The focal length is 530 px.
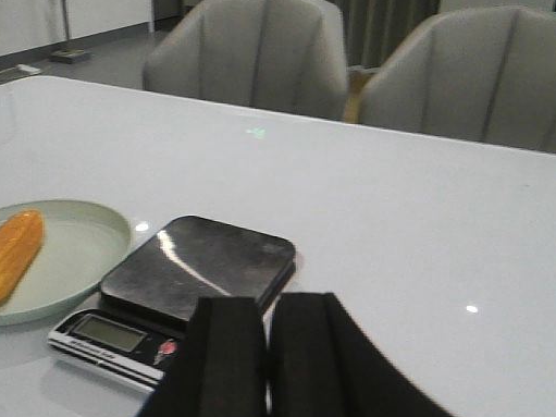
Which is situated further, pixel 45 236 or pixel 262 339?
pixel 45 236

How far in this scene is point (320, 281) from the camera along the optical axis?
52.4 cm

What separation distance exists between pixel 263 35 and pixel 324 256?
826mm

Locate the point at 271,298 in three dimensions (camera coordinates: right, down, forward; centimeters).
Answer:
(-0.6, 7.6, 45.2)

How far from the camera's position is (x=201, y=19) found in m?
1.243

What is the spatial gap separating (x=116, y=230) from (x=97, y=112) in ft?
1.485

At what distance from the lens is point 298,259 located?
54.7 cm

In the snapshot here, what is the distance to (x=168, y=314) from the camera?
419 millimetres

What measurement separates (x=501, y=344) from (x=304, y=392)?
422 mm

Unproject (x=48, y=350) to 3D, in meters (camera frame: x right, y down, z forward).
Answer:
(-0.175, 0.108, 0.408)

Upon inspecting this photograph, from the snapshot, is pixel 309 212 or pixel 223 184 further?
pixel 223 184

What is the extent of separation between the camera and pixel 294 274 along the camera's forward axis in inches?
20.90

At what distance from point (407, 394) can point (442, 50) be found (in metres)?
1.127

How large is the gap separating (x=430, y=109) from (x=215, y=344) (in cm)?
111.2

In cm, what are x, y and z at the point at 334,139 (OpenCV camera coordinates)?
(9.0, -10.9, 85.4)

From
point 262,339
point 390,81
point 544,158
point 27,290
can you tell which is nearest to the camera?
point 262,339

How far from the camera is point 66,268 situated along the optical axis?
517mm

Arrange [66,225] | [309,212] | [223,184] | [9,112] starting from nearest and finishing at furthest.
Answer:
[66,225]
[309,212]
[223,184]
[9,112]

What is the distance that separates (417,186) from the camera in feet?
2.340

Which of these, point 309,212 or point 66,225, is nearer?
point 66,225

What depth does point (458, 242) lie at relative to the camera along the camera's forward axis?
0.597 meters

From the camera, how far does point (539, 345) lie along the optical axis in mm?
459

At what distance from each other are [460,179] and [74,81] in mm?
808
